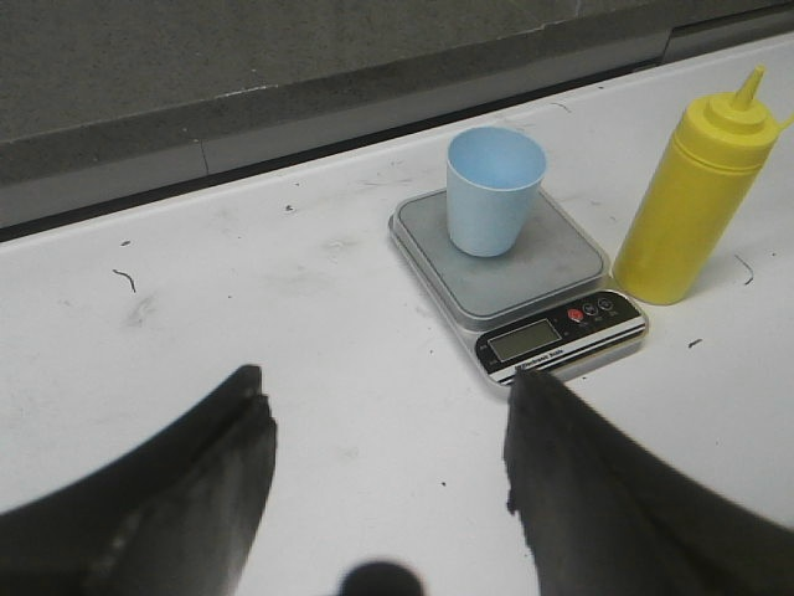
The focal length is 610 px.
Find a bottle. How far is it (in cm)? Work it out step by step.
Pixel: (695, 205)
Endpoints: (662, 160), (738, 206)
Apparent size = √((738 − 662)² + (206 − 160)²) = 89 px
True size ≈ 6.4 cm
Depth = focal length × true size / apparent size = 610 × 6.4 / 89 = 43.9 cm
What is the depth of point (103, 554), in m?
0.062
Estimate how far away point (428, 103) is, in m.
0.658
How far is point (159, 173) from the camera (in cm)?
56.9
